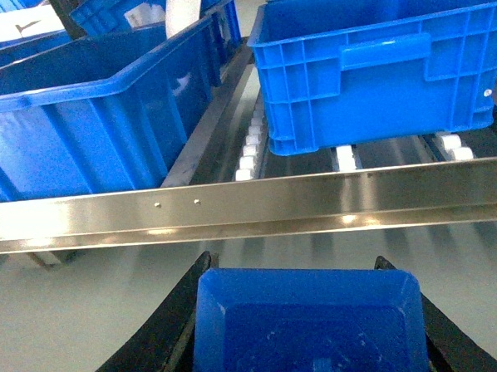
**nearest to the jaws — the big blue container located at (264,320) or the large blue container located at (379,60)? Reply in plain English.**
Measured against the big blue container located at (264,320) and the large blue container located at (379,60), the gripper tips sit closer to the big blue container.

